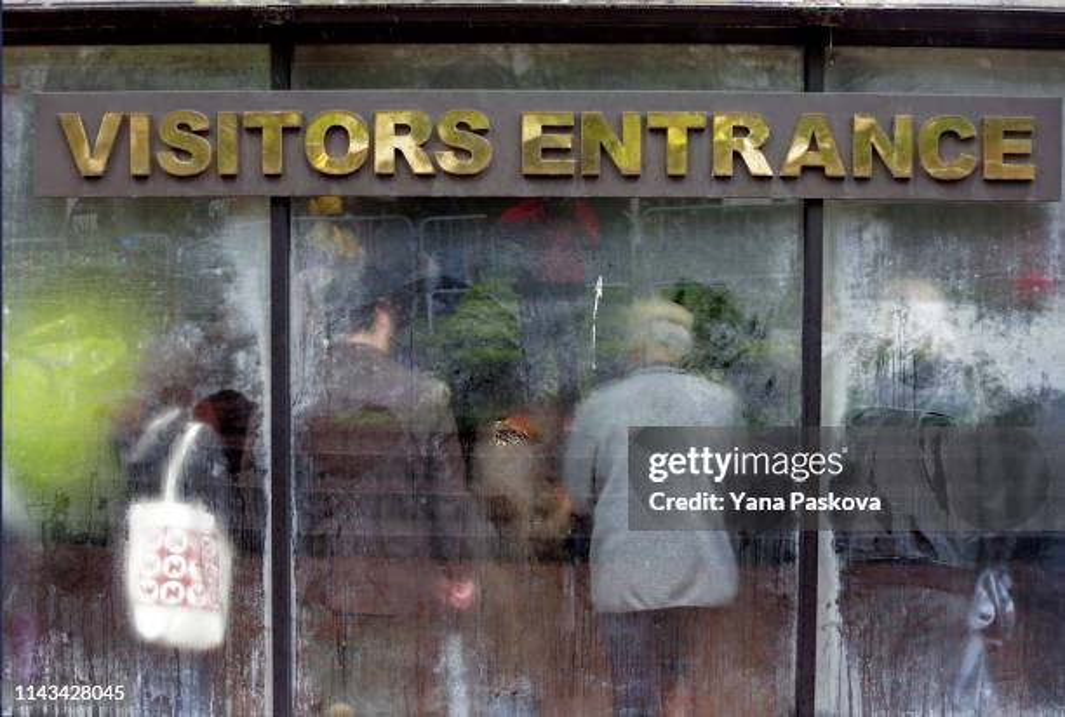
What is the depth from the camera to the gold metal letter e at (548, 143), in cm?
438.7
